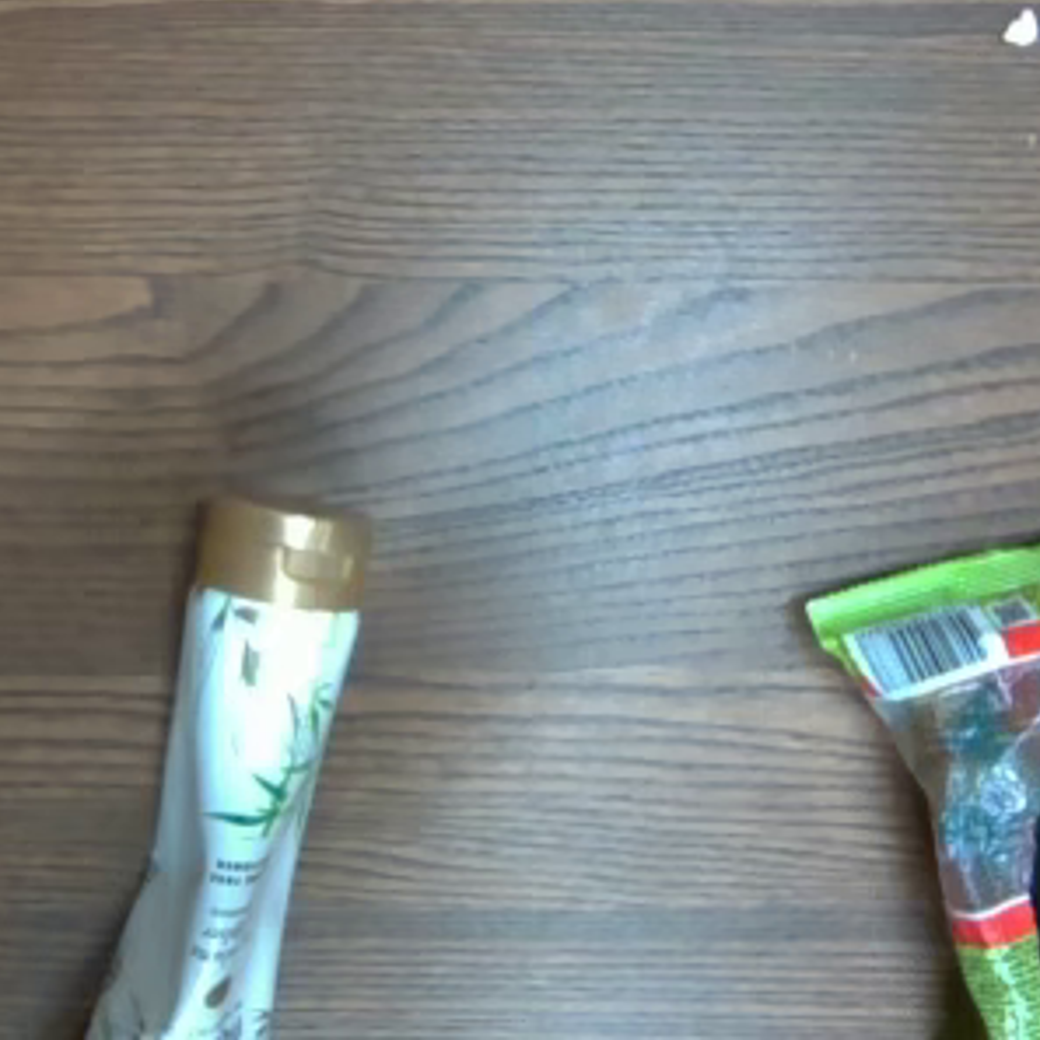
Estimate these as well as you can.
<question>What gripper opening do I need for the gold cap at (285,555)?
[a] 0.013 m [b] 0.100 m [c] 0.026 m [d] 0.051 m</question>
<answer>c</answer>
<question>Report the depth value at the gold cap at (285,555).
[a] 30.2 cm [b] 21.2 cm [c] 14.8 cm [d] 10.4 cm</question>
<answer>a</answer>
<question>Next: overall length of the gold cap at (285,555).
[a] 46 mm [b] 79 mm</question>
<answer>a</answer>
